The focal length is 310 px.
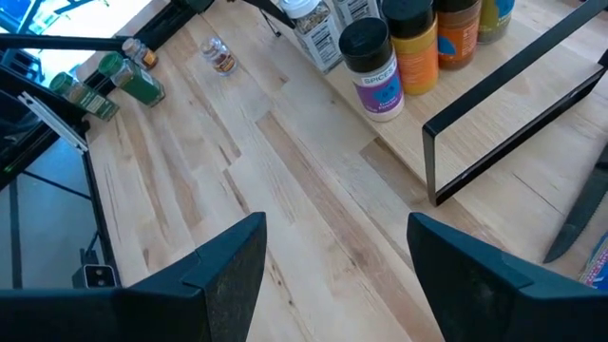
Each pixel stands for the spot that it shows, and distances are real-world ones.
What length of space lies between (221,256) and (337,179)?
336 mm

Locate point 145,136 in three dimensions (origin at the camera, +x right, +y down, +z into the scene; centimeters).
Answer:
(-31.4, -7.0, 58.4)

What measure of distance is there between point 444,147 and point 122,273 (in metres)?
0.502

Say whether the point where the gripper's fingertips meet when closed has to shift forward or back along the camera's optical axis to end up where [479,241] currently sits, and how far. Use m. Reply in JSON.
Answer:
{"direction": "back", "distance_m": 0.029}

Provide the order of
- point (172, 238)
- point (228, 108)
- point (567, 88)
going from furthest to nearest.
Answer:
1. point (228, 108)
2. point (172, 238)
3. point (567, 88)

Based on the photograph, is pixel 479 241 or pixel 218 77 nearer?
pixel 479 241

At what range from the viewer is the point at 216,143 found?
0.507 m

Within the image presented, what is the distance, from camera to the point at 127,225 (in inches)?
20.31

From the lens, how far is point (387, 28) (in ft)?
0.855

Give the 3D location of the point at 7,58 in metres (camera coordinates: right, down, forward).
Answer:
(-0.593, -0.224, 0.598)

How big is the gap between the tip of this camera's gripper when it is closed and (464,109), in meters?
0.128

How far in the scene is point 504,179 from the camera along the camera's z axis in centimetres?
32.8

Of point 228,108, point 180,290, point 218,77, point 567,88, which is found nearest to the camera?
point 180,290

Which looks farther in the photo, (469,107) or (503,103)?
(503,103)

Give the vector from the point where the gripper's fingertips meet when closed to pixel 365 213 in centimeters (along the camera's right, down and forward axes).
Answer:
(5.6, 3.0, 26.3)

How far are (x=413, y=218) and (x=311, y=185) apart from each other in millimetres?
313

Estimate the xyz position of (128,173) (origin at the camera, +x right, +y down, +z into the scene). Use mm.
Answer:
(-334, 1, 564)

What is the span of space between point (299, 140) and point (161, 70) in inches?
15.68

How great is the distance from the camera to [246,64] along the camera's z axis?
0.551 metres

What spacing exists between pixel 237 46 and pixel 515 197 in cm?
51.2

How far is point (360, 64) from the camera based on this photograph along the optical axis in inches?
10.62

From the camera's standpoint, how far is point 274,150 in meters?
0.457

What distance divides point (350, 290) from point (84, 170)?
592 millimetres

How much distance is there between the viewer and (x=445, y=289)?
0.081 metres

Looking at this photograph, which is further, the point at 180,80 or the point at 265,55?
the point at 180,80

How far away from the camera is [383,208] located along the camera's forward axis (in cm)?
36.6

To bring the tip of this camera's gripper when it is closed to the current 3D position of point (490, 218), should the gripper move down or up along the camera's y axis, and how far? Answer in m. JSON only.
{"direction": "down", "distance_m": 0.029}
